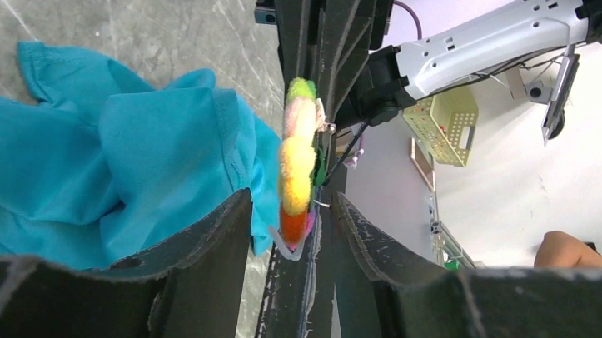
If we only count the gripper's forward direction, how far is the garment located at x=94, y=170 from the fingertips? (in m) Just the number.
0.061
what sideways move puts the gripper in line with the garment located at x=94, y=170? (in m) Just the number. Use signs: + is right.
-0.135
